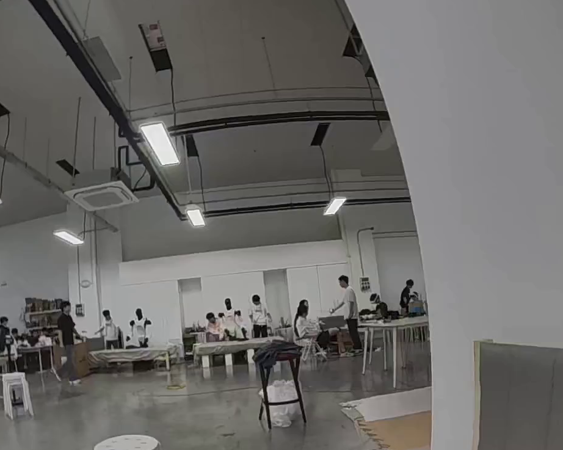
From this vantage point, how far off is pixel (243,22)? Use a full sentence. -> Pixel (243,22) is at a depth of 5.07 metres.
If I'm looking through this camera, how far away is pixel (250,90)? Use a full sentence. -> Seen from the camera, pixel (250,90) lies at a depth of 6.67 metres.
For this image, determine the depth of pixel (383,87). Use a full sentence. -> The camera sees pixel (383,87) at a depth of 1.72 metres.
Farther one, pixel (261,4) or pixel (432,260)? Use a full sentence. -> In this photo, of pixel (261,4) and pixel (432,260), the more distant one is pixel (261,4).
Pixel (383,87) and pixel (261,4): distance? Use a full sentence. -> In the real scene, pixel (383,87) and pixel (261,4) are separated by 4.13 metres, point to point.
